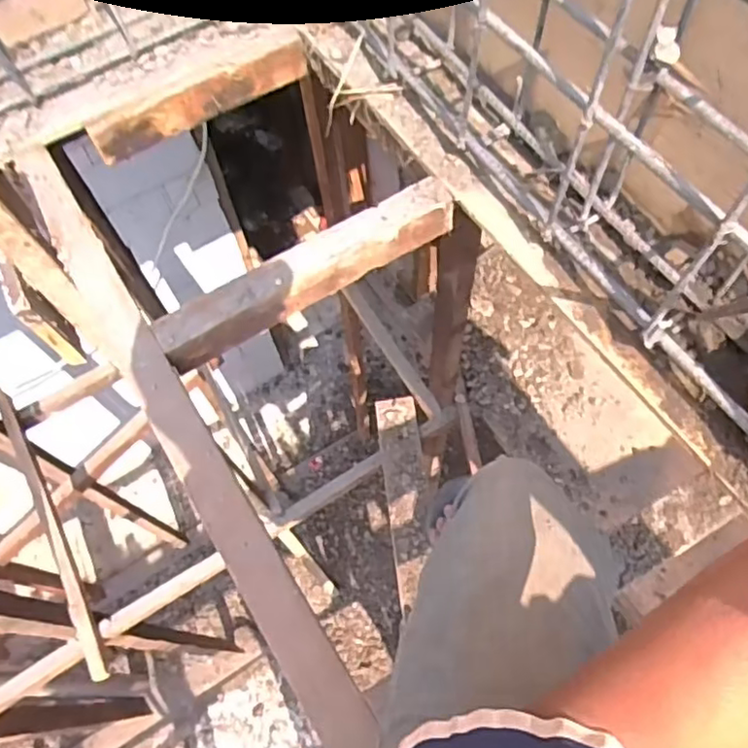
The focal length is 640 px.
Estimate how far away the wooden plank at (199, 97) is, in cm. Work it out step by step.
Endpoints: (94, 146), (305, 50)
Real size ~ 33.4 cm
Apparent size = sqrt((305 - 94)**2 + (146 - 50)**2) = 232 px
Distance from the camera = focal length * real size / apparent size = 640 * 33.4 / 232 = 92.1 cm
